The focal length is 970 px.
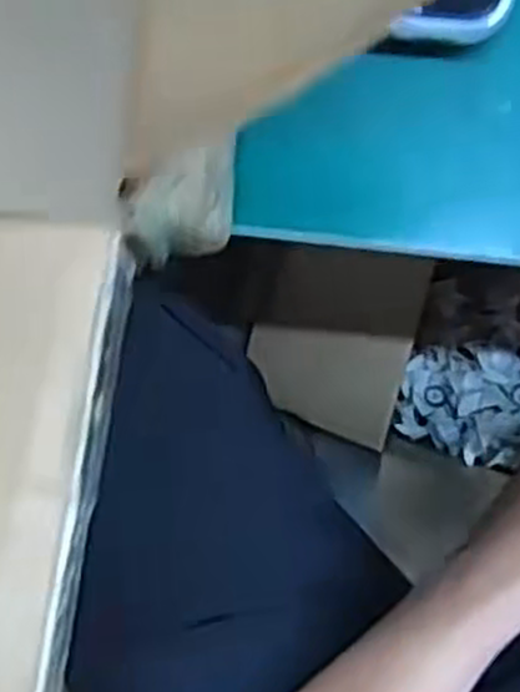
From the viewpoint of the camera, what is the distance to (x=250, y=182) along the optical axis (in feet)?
1.079

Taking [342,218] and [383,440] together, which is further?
[383,440]

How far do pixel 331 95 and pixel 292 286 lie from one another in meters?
0.552

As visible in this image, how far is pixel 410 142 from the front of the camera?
1.096 ft

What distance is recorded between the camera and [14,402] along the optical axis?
0.218m

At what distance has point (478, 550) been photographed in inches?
19.45

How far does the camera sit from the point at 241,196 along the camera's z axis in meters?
0.327

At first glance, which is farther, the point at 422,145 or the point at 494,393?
the point at 494,393

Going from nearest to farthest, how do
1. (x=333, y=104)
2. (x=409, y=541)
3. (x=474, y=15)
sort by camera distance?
(x=474, y=15)
(x=333, y=104)
(x=409, y=541)

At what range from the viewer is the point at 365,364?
866 millimetres

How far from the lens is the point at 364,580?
52.8 centimetres

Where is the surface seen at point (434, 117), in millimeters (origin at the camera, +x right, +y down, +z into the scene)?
(61, -80, 332)

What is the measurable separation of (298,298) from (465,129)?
0.551 m

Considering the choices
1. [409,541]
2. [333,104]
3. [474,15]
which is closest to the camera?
[474,15]

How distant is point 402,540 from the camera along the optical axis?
0.840 meters

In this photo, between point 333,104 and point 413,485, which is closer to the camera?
point 333,104

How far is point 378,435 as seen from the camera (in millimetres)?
862

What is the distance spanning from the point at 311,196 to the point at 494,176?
64mm

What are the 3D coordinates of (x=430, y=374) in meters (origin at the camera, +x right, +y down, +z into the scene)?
(0.164, 0.026, 0.933)

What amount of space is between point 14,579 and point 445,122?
20.9cm

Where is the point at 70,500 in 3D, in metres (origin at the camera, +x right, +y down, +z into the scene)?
(-0.041, 0.033, 0.217)

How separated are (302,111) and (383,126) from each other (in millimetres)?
29

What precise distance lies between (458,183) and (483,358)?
55.1cm
